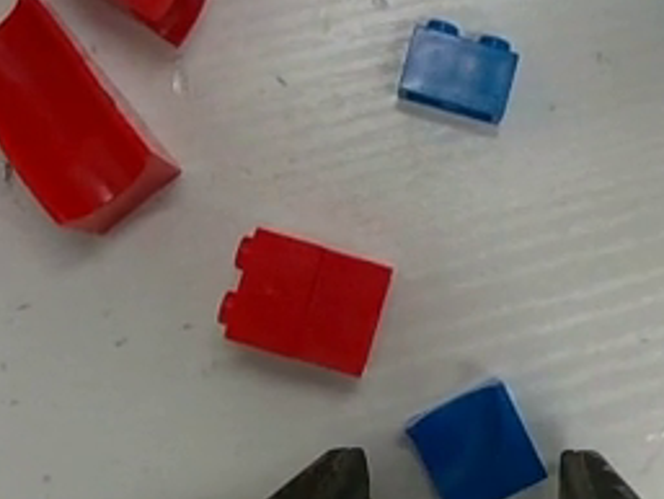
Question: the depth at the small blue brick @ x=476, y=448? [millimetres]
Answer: Depth: 148 mm.

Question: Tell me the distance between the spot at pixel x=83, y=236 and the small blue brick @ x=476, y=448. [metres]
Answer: Approximately 0.066 m.

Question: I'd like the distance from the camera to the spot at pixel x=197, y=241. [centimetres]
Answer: Roughly 15.8 cm.

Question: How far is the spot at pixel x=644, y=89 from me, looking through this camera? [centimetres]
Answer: 15.4 cm or so.

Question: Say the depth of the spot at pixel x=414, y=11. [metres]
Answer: Maybe 0.157 m.

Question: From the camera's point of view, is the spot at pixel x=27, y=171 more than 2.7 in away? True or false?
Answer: True

